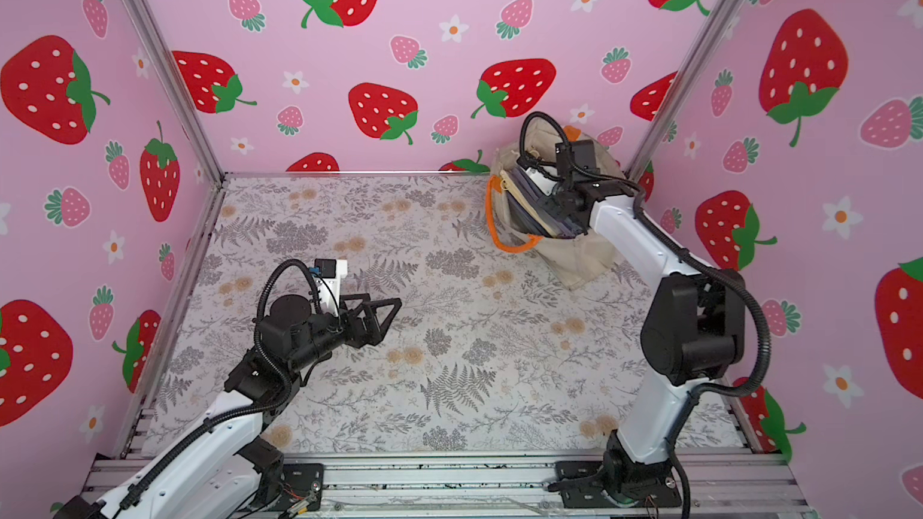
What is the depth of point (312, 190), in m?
1.209
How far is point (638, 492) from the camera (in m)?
0.698
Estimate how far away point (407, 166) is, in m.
1.247
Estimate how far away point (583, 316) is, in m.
0.966
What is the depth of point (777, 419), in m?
0.790
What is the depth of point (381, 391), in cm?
86.2
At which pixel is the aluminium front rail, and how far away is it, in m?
(723, 503), 0.745 m
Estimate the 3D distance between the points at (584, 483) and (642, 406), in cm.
23.9
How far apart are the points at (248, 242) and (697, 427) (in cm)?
103.3
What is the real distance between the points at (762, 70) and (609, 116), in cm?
34.1
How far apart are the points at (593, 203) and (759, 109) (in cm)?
45.9
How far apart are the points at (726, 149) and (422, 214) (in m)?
0.682
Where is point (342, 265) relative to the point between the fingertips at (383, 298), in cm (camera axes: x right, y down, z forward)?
-6.5, -6.5, -5.9
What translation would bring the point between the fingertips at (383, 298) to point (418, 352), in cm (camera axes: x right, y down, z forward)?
6.6, 13.9, 14.3
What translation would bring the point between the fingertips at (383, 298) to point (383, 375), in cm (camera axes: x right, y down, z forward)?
-0.5, 17.6, 11.4
